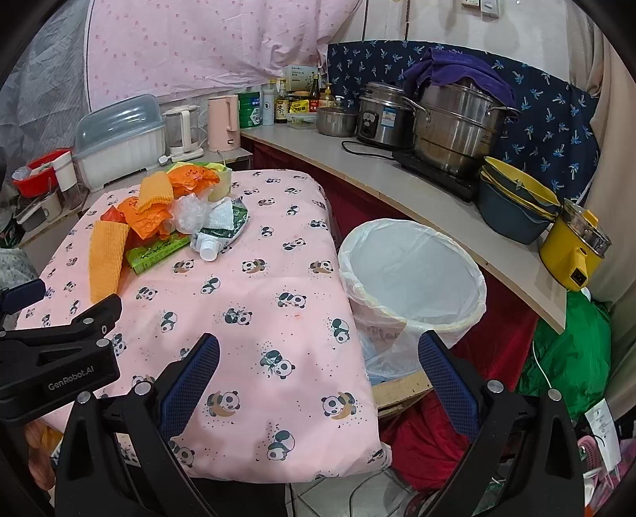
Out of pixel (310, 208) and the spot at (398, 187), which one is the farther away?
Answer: The spot at (398, 187).
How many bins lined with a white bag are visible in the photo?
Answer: There is one bin lined with a white bag.
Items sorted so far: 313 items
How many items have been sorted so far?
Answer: A total of 313 items have been sorted so far.
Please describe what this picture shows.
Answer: The picture shows a cluttered kitchen area in which dark gripper jaws face a table covered with a pink panda-print cloth, beside a lined bin and a counter holding pots and other cookware.
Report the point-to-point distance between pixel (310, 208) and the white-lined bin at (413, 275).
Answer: 26.0 centimetres.
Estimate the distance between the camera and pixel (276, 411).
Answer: 20.9 centimetres.
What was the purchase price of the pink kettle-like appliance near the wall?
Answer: The photo does not show the price of that appliance, so it cannot be determined.
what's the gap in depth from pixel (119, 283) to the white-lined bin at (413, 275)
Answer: 20.3 centimetres.
